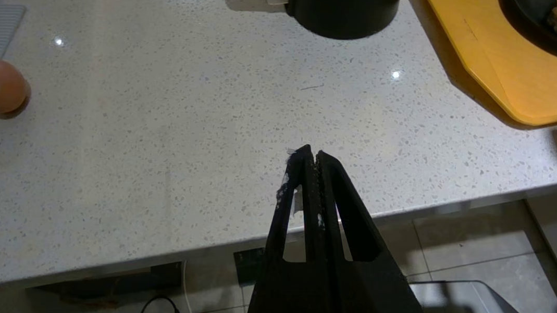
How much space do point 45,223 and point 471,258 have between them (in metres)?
1.225

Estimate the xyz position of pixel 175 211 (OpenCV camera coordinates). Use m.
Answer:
(-0.096, 0.051, 0.317)

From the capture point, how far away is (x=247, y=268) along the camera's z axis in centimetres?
113.7

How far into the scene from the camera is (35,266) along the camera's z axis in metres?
0.297

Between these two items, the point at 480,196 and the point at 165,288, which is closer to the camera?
the point at 480,196

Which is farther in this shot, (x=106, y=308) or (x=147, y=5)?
(x=106, y=308)

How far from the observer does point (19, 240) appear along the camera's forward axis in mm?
309

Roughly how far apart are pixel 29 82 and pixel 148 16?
16.2 centimetres

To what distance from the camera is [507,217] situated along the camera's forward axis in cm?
118.3

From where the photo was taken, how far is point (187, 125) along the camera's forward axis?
1.190ft

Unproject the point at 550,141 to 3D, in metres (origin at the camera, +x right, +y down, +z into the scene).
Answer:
(0.275, -0.015, 0.339)

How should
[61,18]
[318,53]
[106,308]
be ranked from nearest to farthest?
[318,53] → [61,18] → [106,308]

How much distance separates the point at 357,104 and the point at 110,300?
110.8cm

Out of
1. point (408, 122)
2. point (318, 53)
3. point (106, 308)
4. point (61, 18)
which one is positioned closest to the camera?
point (408, 122)

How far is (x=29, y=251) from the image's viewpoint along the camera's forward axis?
304mm

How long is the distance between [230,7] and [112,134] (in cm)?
22.1

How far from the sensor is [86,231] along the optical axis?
31.1cm

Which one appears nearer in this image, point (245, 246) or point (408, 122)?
point (245, 246)

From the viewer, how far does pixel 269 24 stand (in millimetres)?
431

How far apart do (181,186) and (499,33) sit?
1.337 feet

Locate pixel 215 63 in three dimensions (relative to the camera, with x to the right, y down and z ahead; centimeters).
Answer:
(-7.3, -10.8, 40.3)

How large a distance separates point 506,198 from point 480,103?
10.5 centimetres

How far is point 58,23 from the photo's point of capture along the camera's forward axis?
45.2 cm
